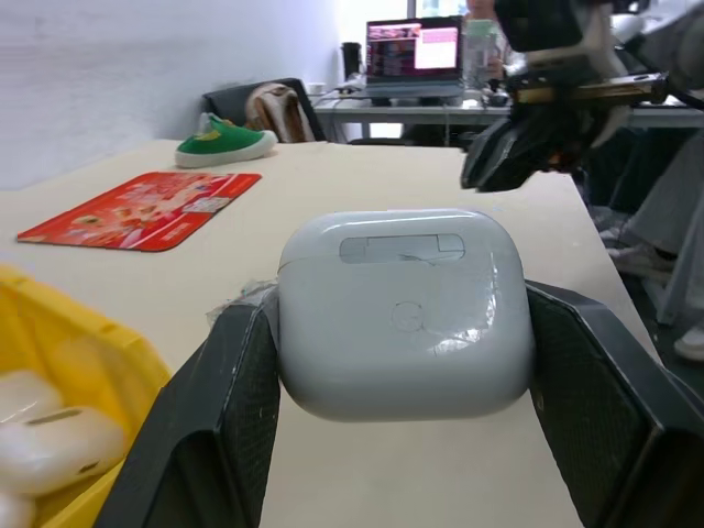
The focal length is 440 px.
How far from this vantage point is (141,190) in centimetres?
64.2

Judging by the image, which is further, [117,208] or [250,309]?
[117,208]

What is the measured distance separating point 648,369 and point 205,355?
6.7 centimetres

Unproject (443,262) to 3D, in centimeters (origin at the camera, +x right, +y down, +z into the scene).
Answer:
(2.1, -0.1, 9.0)

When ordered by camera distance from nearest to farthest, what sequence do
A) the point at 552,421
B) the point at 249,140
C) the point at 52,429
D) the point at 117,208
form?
the point at 552,421 < the point at 52,429 < the point at 117,208 < the point at 249,140

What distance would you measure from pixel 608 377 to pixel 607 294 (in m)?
0.331

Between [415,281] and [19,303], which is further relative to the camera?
[19,303]

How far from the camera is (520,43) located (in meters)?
0.243

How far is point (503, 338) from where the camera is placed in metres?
0.082

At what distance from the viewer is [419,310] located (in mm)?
86

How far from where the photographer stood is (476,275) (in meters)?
0.088

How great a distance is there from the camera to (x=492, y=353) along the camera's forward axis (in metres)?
0.081

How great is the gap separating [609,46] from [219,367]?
11.22 inches

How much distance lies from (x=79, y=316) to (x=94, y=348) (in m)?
0.018

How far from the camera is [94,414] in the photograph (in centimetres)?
21.1

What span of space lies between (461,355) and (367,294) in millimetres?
22

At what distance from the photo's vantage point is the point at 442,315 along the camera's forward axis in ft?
0.279

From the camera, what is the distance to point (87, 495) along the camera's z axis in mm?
158

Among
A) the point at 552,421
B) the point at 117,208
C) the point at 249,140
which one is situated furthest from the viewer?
the point at 249,140

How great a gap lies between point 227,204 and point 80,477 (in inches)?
16.29

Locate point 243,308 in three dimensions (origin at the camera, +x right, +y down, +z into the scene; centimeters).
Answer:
(-2.0, 0.8, 8.6)

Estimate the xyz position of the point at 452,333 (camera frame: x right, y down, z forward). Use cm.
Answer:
(2.1, 1.3, 8.3)

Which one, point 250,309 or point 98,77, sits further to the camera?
point 98,77
